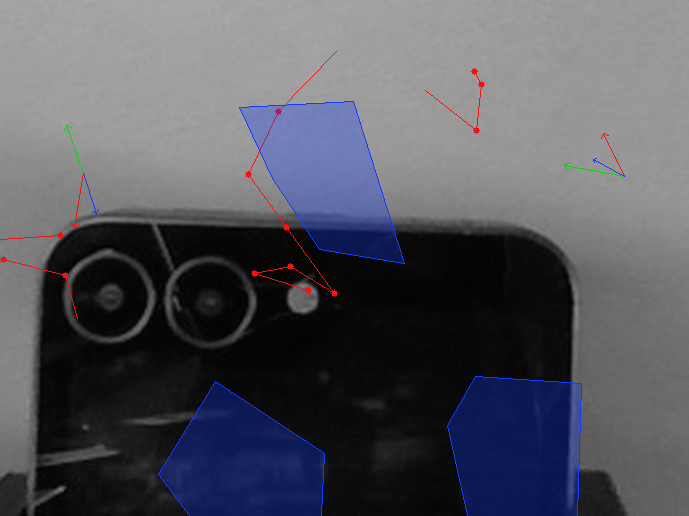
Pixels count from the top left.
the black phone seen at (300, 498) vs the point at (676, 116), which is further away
point at (676, 116)
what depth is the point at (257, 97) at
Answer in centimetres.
23.1
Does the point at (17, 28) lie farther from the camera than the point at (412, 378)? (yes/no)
yes
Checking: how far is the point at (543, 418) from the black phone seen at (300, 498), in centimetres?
3.5
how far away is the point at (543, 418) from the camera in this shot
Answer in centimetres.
14.6
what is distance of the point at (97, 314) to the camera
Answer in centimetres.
14.5
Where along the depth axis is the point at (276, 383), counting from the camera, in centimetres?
14.5
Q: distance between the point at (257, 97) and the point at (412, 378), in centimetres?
10.5
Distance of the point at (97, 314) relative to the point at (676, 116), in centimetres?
14.5
